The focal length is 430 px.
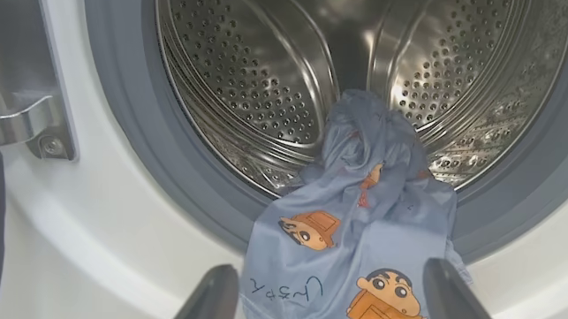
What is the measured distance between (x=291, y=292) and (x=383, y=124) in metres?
0.209

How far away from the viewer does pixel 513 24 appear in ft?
1.906

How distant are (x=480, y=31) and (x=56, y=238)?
0.560m

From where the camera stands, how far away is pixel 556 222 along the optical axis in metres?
0.307

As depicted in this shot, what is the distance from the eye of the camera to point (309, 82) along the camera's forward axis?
63.2 cm

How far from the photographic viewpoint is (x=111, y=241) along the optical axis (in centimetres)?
32.4

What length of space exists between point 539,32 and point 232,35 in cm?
39.9

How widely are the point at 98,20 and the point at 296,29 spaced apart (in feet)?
1.233

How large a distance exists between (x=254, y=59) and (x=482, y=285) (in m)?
0.429

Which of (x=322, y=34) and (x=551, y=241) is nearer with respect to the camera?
(x=551, y=241)

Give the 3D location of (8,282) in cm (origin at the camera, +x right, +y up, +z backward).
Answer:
(-19.3, -8.7, -31.8)

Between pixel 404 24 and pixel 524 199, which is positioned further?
pixel 404 24

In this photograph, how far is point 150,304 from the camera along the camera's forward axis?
334mm

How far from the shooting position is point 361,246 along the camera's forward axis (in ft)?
0.997

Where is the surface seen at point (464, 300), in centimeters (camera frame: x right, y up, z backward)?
(3.6, -2.8, -8.0)

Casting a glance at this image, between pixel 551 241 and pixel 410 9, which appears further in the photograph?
pixel 410 9

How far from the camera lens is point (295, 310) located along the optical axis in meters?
0.299

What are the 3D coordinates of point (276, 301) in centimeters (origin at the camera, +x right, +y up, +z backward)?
(-0.6, -10.1, -30.1)

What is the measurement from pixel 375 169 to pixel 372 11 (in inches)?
10.64

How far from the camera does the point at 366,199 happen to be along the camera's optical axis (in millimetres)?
353

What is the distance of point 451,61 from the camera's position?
0.613m
